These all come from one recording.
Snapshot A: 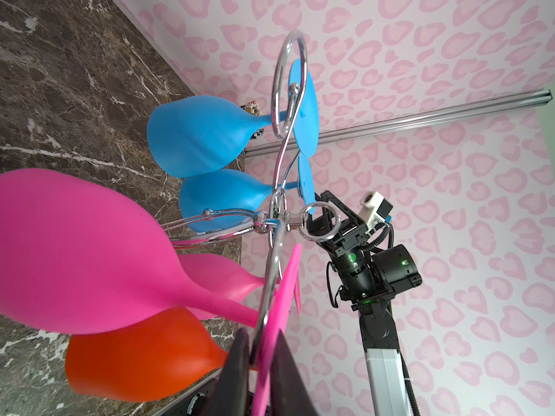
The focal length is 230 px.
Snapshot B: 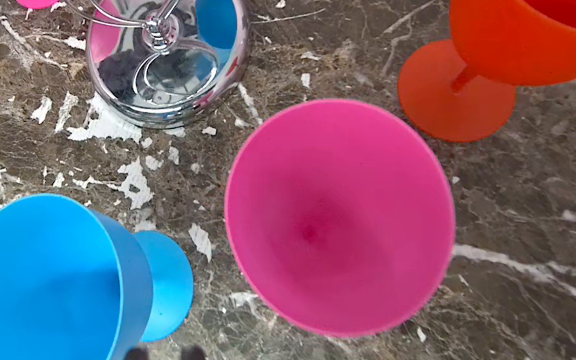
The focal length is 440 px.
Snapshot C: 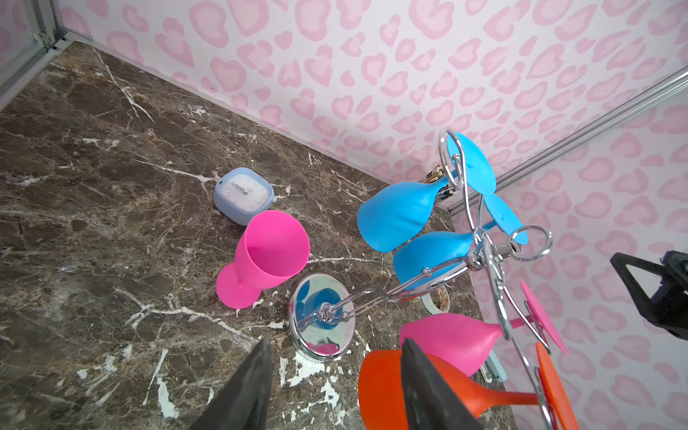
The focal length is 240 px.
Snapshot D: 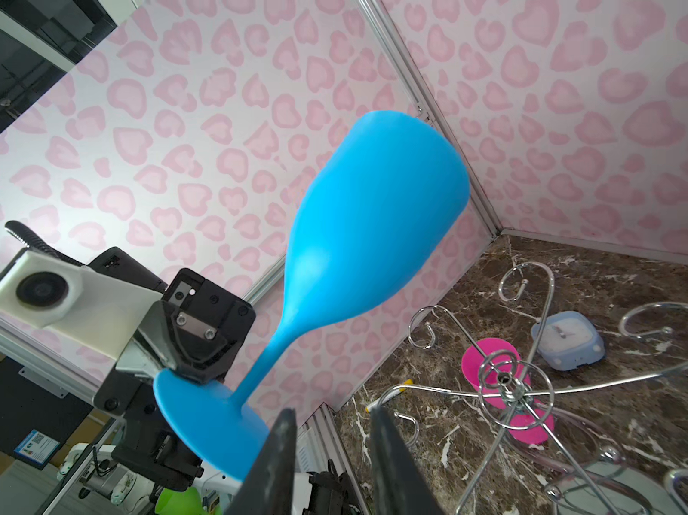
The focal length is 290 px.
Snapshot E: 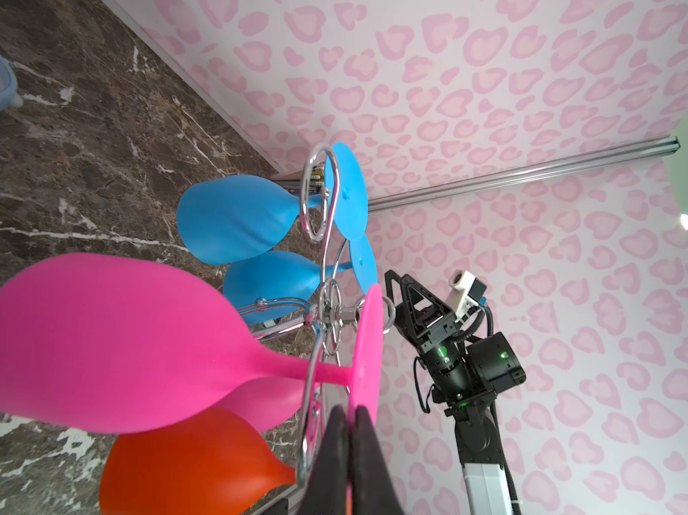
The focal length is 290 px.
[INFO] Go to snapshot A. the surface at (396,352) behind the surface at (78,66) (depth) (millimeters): 70
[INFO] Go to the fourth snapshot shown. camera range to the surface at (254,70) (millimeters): 641
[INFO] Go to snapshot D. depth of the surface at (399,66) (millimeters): 725
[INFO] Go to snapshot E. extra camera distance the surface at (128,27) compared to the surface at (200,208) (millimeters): 170
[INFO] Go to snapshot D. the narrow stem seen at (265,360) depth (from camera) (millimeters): 153
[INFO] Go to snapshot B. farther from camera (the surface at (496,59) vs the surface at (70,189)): surface at (70,189)
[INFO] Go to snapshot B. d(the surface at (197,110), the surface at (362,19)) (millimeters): 150
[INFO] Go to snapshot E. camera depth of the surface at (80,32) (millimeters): 376
